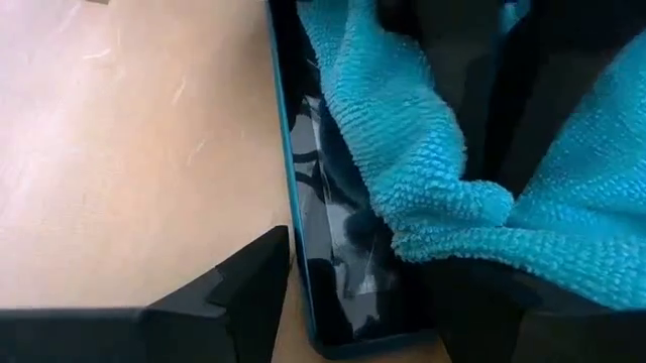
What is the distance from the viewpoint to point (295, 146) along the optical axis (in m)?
0.120

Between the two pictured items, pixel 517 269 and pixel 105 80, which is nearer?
pixel 517 269

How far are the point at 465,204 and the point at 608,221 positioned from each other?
0.150 feet

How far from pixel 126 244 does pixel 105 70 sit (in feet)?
0.223

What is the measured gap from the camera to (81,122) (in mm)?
116

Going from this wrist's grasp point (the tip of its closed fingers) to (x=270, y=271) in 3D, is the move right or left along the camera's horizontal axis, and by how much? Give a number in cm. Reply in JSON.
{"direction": "left", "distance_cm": 2.4}

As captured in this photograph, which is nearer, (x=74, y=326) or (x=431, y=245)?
(x=74, y=326)

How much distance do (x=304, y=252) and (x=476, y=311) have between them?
56mm

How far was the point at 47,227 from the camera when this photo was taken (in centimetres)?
10.6

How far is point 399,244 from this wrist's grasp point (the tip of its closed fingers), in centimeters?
1.8

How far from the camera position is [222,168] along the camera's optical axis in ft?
0.380

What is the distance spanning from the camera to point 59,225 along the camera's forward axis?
106mm

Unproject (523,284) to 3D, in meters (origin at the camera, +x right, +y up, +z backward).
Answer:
(0.040, -0.020, -0.066)

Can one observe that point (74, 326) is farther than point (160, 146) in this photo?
No

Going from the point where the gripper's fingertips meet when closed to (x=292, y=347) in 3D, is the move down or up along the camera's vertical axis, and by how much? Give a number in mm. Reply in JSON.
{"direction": "down", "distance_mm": 32}

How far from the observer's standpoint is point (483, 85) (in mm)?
90

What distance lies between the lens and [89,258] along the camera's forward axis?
0.341 ft

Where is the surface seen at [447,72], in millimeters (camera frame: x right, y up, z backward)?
(34, 32, -91)

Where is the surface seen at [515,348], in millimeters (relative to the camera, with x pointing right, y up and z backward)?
(35, -30, -60)

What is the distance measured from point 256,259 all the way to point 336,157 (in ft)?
0.177

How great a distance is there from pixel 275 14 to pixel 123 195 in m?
0.091

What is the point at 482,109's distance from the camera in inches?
3.63

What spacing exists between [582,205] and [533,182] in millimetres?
15

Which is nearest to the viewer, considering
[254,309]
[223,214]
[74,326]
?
[74,326]

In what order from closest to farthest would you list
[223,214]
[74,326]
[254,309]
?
[74,326] < [254,309] < [223,214]

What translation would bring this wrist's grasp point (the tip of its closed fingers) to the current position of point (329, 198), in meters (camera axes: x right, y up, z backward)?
(-0.009, 0.014, -0.007)

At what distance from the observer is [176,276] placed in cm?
10.4
